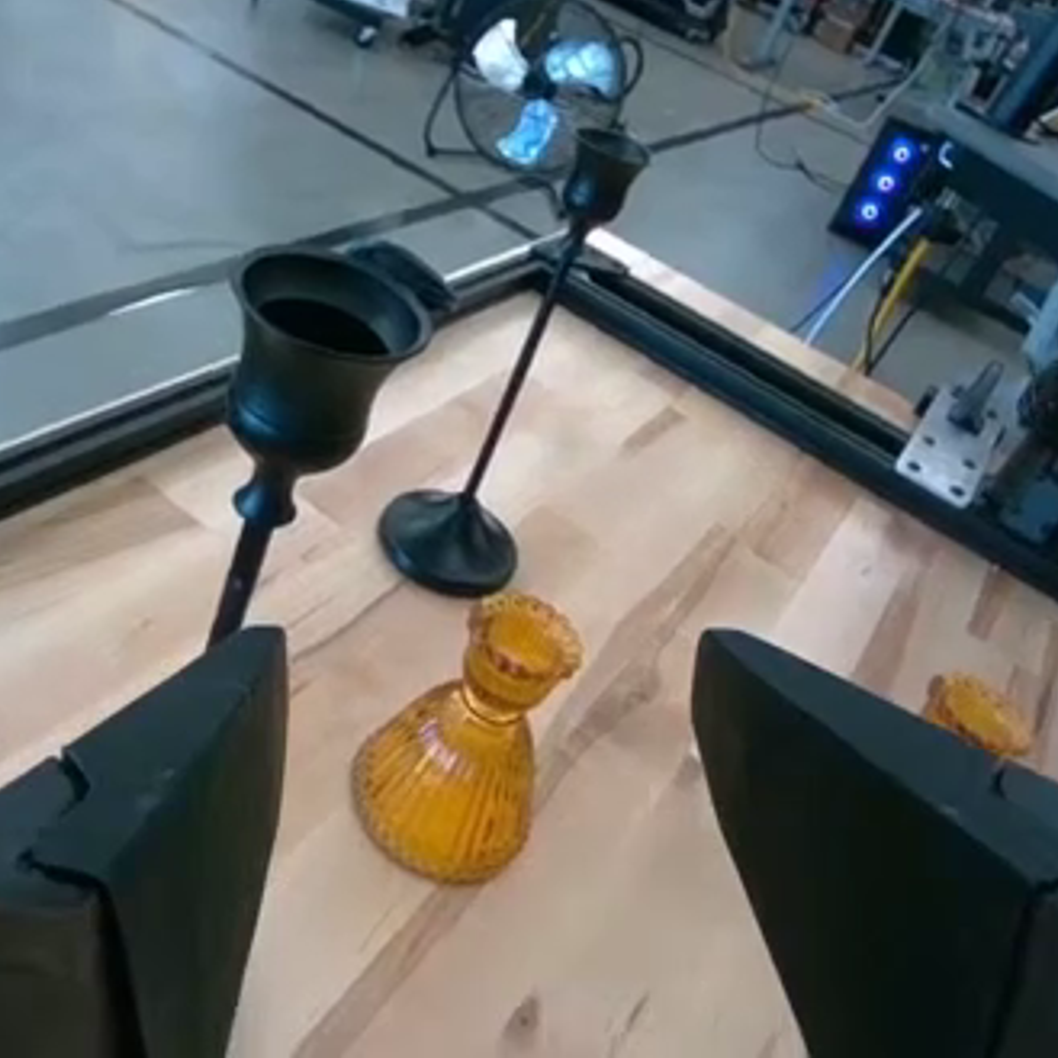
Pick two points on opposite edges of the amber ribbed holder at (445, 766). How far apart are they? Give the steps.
Actual size ~ 10.1 cm
Opposite edges: (395, 856), (573, 632)
Size in pixels = sqrt((573 - 395)**2 + (856 - 632)**2) = 286 px
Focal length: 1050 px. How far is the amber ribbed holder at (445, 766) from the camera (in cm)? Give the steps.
Distance from the camera = focal length * actual size / size in pixels = 1050 * 10.1 / 286 = 37.1 cm
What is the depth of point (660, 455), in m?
0.640
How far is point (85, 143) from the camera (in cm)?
268.9
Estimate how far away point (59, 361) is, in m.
1.963
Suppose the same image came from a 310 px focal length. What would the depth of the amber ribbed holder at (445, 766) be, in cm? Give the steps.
Distance from the camera = focal length * actual size / size in pixels = 310 * 10.1 / 286 = 10.9 cm
